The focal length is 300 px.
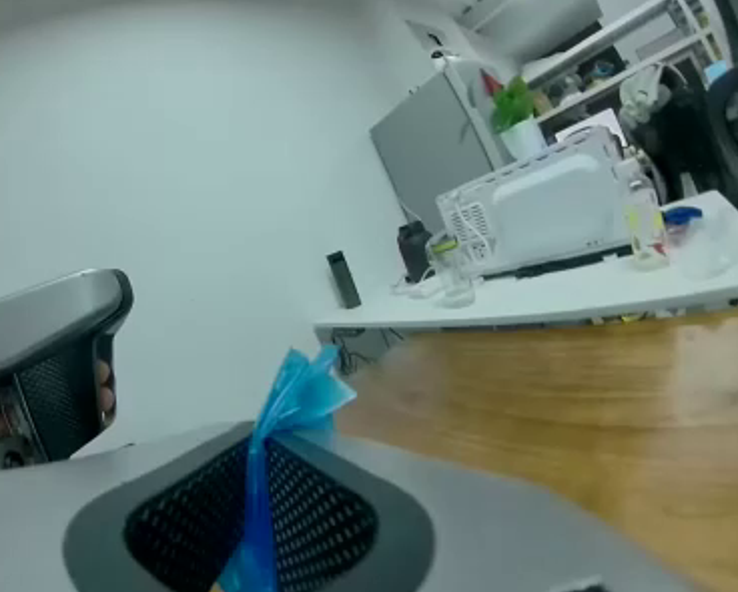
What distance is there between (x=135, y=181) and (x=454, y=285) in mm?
1011

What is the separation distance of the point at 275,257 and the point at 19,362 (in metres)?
1.02

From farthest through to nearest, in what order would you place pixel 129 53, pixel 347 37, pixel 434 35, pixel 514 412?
1. pixel 434 35
2. pixel 347 37
3. pixel 129 53
4. pixel 514 412

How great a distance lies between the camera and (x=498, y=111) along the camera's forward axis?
73.2 cm

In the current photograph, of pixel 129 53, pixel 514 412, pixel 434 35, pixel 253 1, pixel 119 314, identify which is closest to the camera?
pixel 119 314

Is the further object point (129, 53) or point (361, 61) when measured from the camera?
point (361, 61)

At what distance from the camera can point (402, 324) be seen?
31.49 inches

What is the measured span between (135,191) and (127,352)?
1.772ft

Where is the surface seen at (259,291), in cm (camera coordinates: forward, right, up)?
(101.1, -37.7, 1.0)

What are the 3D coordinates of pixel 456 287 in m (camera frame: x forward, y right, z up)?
(0.727, 0.201, 0.017)

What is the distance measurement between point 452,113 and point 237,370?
1252mm

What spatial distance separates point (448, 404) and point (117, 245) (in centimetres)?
96.8

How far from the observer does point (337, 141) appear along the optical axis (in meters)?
1.30

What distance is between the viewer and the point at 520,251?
2.428 ft

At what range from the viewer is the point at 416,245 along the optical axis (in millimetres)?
1094

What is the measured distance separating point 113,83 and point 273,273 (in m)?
0.98

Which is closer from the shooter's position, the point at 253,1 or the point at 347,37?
the point at 253,1

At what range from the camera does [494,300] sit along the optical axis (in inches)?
27.34

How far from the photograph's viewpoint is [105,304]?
0.10 metres

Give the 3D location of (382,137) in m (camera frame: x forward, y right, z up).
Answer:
(1.378, 0.098, 0.749)

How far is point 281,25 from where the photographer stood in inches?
46.57

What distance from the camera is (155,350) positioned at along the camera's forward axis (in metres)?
0.77

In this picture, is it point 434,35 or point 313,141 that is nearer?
point 313,141
